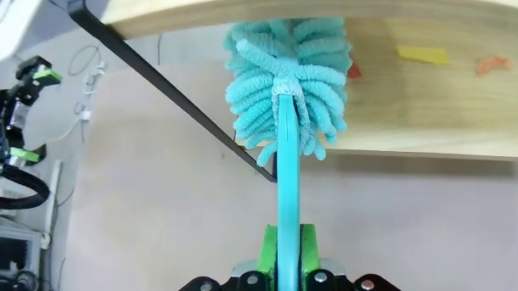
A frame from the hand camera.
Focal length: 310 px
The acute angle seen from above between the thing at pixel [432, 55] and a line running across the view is 6 deg.
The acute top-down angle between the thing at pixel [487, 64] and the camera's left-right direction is 9 deg.
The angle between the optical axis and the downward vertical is 23 deg.
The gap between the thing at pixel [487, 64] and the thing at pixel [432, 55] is 32mm.
